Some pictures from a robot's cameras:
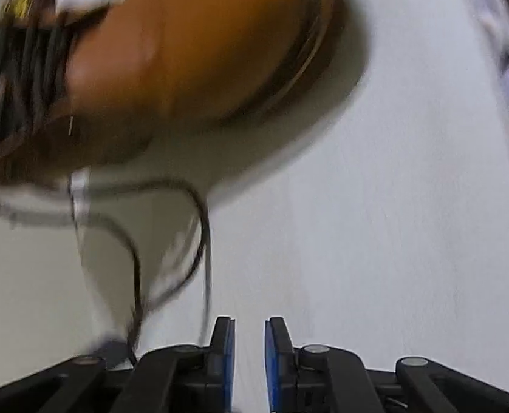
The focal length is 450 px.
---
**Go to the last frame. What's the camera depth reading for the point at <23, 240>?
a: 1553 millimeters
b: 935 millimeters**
a: 1553 millimeters

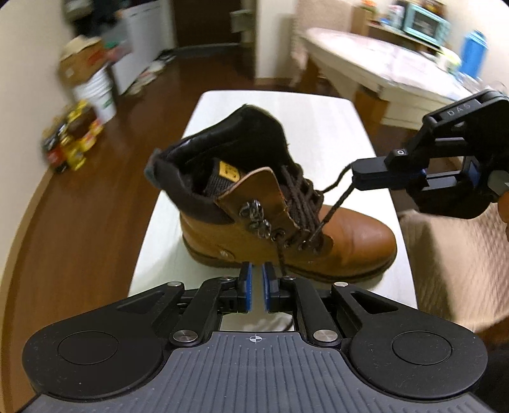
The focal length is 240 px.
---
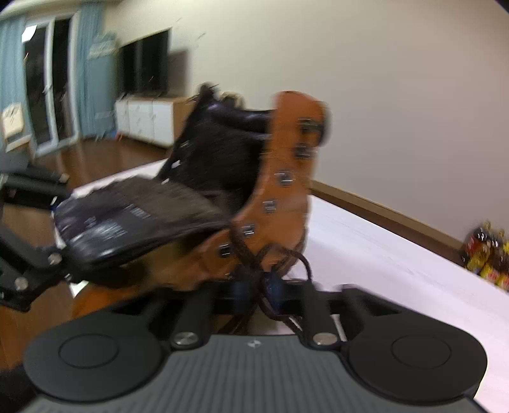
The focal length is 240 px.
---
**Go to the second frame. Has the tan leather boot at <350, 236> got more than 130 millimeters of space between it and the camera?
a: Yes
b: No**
a: Yes

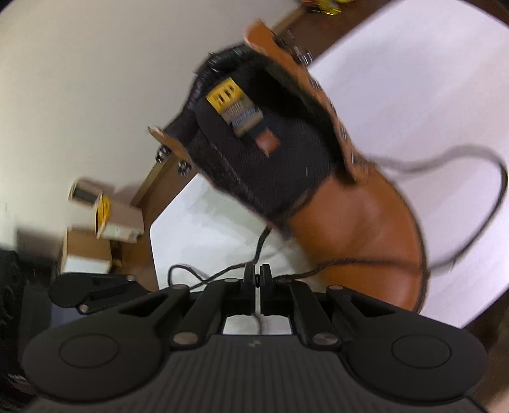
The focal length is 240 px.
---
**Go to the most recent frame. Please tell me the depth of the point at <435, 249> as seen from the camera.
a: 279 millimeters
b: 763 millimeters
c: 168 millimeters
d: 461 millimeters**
c: 168 millimeters

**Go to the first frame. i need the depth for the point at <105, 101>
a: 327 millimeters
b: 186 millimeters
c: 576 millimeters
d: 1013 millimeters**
b: 186 millimeters

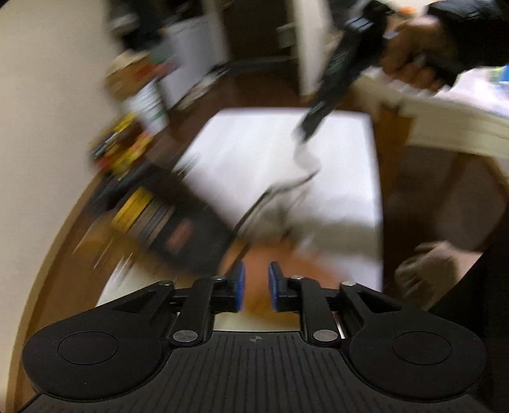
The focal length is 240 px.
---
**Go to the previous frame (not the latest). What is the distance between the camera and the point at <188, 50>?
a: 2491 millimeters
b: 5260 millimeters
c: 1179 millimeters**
c: 1179 millimeters

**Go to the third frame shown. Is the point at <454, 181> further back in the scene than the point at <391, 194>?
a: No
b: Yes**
a: No

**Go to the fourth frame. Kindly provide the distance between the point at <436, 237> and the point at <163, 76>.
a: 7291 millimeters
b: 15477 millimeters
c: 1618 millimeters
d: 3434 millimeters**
c: 1618 millimeters

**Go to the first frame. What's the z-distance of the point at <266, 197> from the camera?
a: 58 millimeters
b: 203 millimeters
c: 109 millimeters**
b: 203 millimeters

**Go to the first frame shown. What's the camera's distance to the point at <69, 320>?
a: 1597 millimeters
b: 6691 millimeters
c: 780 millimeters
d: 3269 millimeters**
a: 1597 millimeters

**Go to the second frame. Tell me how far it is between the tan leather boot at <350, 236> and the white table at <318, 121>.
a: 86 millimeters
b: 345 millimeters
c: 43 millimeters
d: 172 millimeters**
b: 345 millimeters

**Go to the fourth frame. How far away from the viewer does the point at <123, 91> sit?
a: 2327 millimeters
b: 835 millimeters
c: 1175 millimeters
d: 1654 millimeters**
c: 1175 millimeters

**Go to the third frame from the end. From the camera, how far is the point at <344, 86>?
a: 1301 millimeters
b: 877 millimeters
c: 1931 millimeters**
a: 1301 millimeters

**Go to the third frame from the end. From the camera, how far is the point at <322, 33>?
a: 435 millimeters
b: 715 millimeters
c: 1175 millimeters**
c: 1175 millimeters

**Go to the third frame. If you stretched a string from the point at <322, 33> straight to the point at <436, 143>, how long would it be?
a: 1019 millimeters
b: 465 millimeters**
a: 1019 millimeters

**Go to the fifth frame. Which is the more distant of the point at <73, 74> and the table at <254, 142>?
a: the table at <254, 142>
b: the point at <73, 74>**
b: the point at <73, 74>

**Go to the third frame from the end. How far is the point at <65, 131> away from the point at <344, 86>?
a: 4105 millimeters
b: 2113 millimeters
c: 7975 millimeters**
a: 4105 millimeters

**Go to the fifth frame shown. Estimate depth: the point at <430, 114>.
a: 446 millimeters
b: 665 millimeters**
a: 446 millimeters

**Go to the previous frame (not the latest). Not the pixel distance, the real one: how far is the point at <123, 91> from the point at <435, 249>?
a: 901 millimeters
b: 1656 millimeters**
b: 1656 millimeters

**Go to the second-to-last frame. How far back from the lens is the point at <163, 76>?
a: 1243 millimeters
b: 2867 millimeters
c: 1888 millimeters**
a: 1243 millimeters

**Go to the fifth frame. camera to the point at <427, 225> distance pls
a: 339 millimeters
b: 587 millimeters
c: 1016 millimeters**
c: 1016 millimeters

